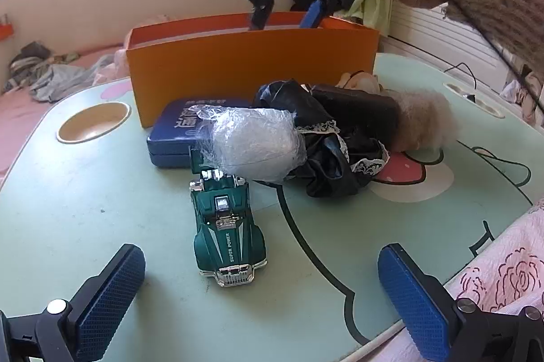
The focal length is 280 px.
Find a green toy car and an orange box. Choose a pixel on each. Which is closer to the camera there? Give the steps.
Green toy car: at (228, 244), depth ≈ 10.1 cm
Orange box: at (200, 56), depth ≈ 18.9 cm
Compare the depths: 10.1 < 18.9
Closer: green toy car
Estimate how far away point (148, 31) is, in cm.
26.2
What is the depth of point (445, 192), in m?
0.15
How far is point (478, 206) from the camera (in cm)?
13.6
